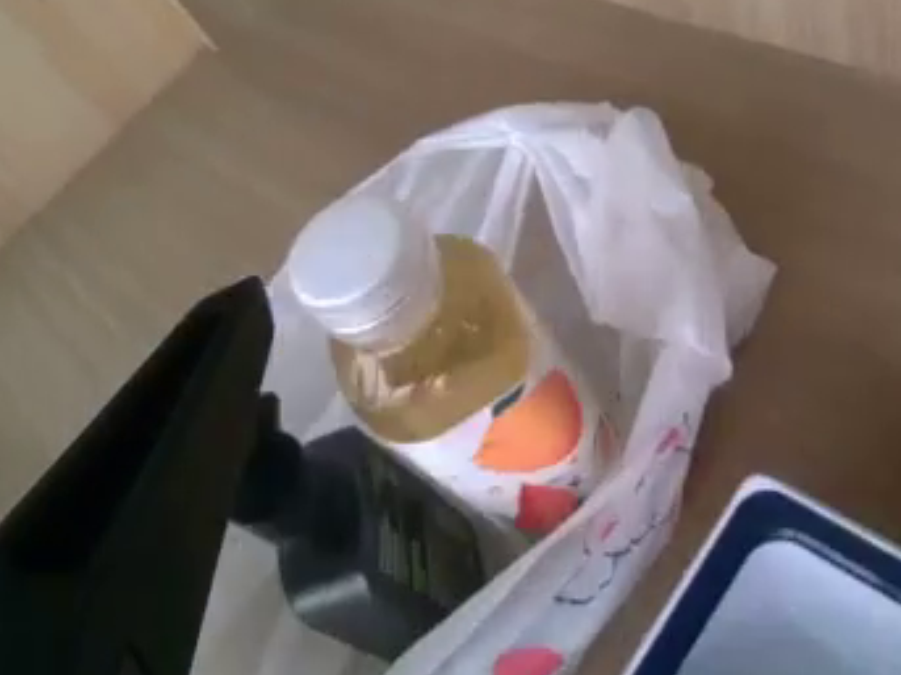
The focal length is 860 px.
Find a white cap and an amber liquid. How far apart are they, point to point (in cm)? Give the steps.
White cap: pixel (363, 269), depth ≈ 23.0 cm
Amber liquid: pixel (421, 384), depth ≈ 25.0 cm
Gap across the image ≈ 3.4 cm
Depth gap = 25.0 - 23.0 = 2.0 cm
Distance = sqrt(gap across the image^2 + depth gap^2) = sqrt(3.4^2 + 2.0^2) = 3.9 cm
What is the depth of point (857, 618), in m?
0.246
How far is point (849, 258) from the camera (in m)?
0.383
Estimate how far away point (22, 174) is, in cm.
61.4
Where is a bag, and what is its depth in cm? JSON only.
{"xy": [626, 242], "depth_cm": 34.6}
